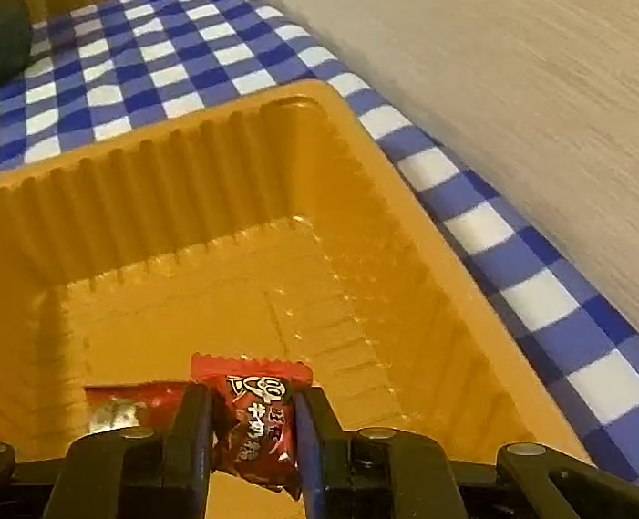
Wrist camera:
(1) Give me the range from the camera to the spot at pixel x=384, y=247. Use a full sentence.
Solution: By my estimate, the spot at pixel x=384, y=247 is 28.1 cm from the camera.
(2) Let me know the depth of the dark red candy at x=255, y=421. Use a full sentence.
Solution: The range from the camera to the dark red candy at x=255, y=421 is 13.6 cm.
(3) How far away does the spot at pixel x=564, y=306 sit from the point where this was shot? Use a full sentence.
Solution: The spot at pixel x=564, y=306 is at a depth of 30.5 cm.
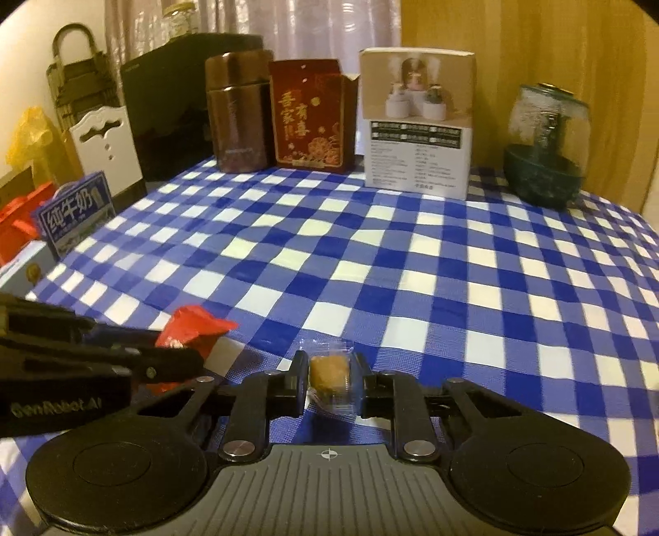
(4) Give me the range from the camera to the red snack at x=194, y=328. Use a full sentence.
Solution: By my estimate, the red snack at x=194, y=328 is 16.1 cm from the camera.
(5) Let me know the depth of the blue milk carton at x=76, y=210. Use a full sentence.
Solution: The range from the camera to the blue milk carton at x=76, y=210 is 58.2 cm.
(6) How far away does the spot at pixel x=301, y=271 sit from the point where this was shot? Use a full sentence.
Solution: The spot at pixel x=301, y=271 is at a depth of 25.7 cm.
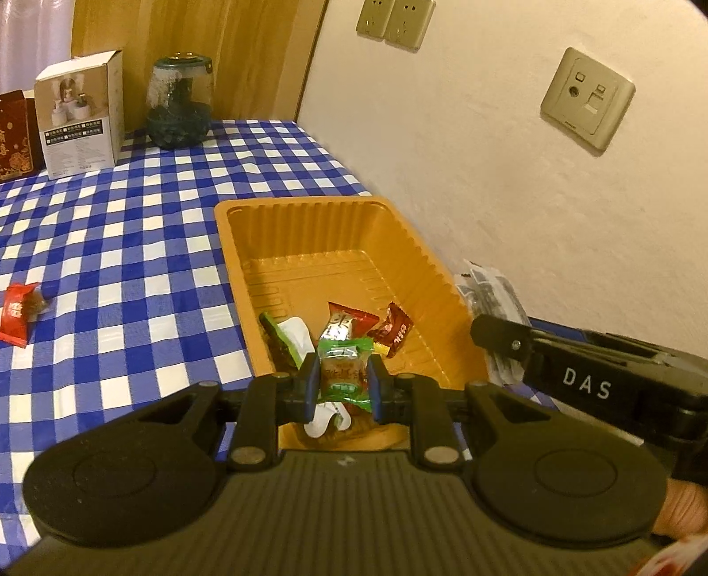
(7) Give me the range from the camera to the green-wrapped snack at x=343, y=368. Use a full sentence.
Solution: By my estimate, the green-wrapped snack at x=343, y=368 is 14.9 cm from the camera.
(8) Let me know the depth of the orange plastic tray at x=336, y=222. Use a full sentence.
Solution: The range from the camera to the orange plastic tray at x=336, y=222 is 39.5 cm.
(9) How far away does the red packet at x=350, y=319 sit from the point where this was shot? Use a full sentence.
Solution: The red packet at x=350, y=319 is at a depth of 29.7 cm.
